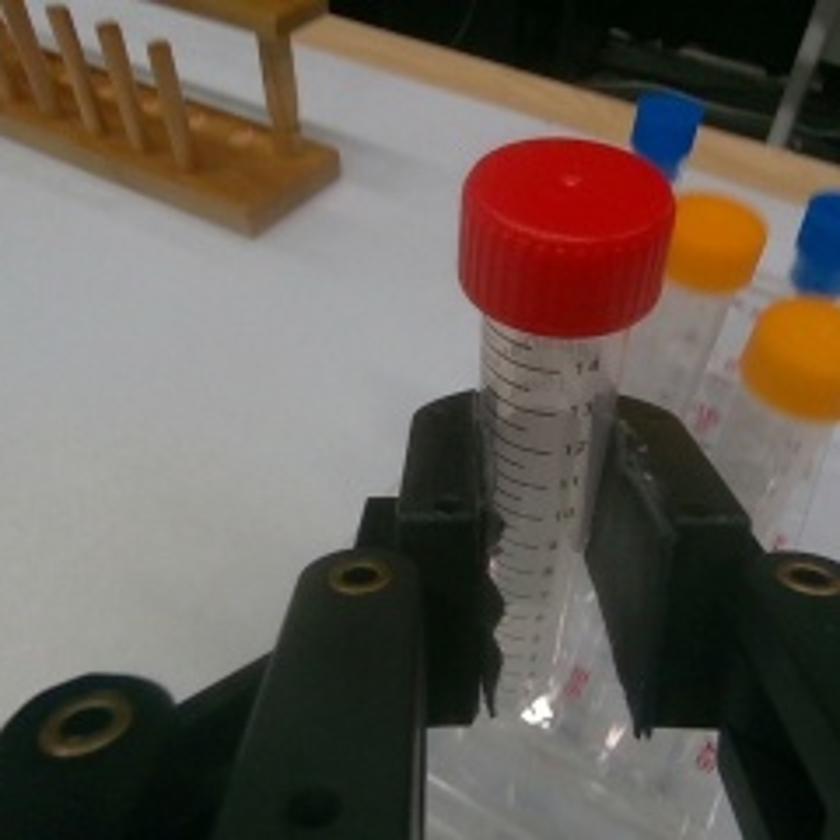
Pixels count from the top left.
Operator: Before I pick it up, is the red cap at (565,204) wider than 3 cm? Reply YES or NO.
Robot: NO
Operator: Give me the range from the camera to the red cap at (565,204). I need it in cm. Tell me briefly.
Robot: The red cap at (565,204) has a depth from the camera of 6.1 cm.
